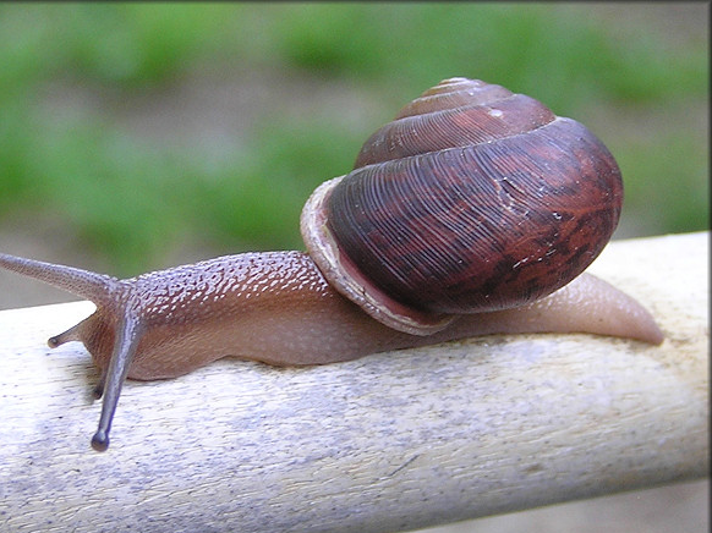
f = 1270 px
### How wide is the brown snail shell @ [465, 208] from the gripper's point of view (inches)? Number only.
0.9

